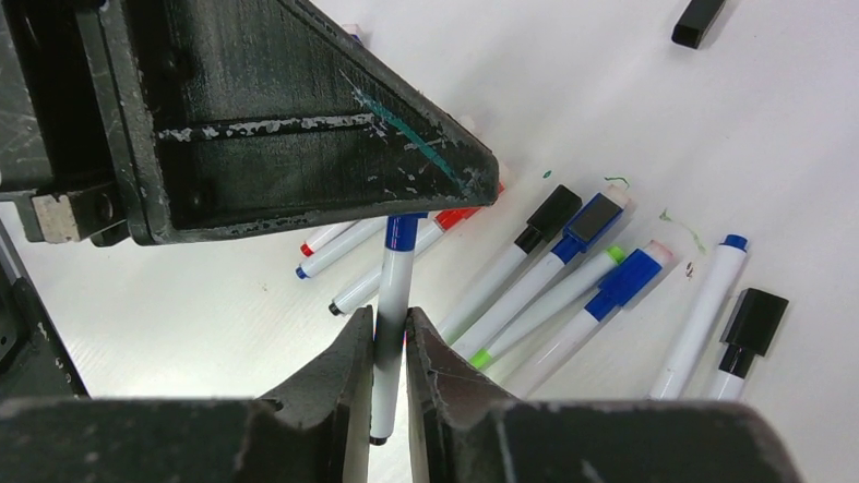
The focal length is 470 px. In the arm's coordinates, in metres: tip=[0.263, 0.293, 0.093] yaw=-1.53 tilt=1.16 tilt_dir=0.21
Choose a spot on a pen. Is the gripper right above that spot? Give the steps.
Pen: pixel (625, 280)
Where the gripper would land: (454, 336)
Gap right in the picture ≈ 0.076 m
Gap up in the picture ≈ 0.019 m
Picture right, in the arm's axes = (cos(yaw), sin(yaw)) = (cos(-1.53), sin(-1.53)) = (0.041, -0.999)
Picture up, in the arm's axes = (-sin(yaw), cos(yaw)) = (0.999, 0.041)
Move = gap right × picture right + gap up × picture up = 0.076 × (0.041, -0.999) + 0.019 × (0.999, 0.041) = (0.022, -0.075) m
Target = tip + move = (0.263, 0.293) + (0.022, -0.075) = (0.285, 0.218) m
Distance to move = √(0.022² + (-0.075)²) = 0.078 m
Lined up (within 0.02 m)? 0.078 ≥ 0.02, so no
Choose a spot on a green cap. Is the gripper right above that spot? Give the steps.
Green cap: pixel (616, 253)
Where the gripper would land: (454, 336)
Gap right in the picture ≈ 0.073 m
Gap up in the picture ≈ 0.032 m
Picture right, in the arm's axes = (cos(yaw), sin(yaw)) = (cos(-1.53), sin(-1.53)) = (0.041, -0.999)
Picture up, in the arm's axes = (-sin(yaw), cos(yaw)) = (0.999, 0.041)
Move = gap right × picture right + gap up × picture up = 0.073 × (0.041, -0.999) + 0.032 × (0.999, 0.041) = (0.035, -0.072) m
Target = tip + move = (0.263, 0.293) + (0.035, -0.072) = (0.298, 0.221) m
Distance to move = √(0.035² + (-0.072)²) = 0.080 m
Lined up (within 0.02 m)? 0.080 ≥ 0.02, so no
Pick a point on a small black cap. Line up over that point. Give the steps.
Small black cap: pixel (761, 305)
Where the gripper would land: (454, 336)
Gap right in the picture ≈ 0.120 m
Gap up in the picture ≈ 0.006 m
Picture right, in the arm's axes = (cos(yaw), sin(yaw)) = (cos(-1.53), sin(-1.53)) = (0.041, -0.999)
Picture up, in the arm's axes = (-sin(yaw), cos(yaw)) = (0.999, 0.041)
Move = gap right × picture right + gap up × picture up = 0.120 × (0.041, -0.999) + 0.006 × (0.999, 0.041) = (0.011, -0.120) m
Target = tip + move = (0.263, 0.293) + (0.011, -0.120) = (0.274, 0.173) m
Distance to move = √(0.011² + (-0.120)²) = 0.121 m
Lined up already (within 0.02 m)? 0.121 ≥ 0.02, so no
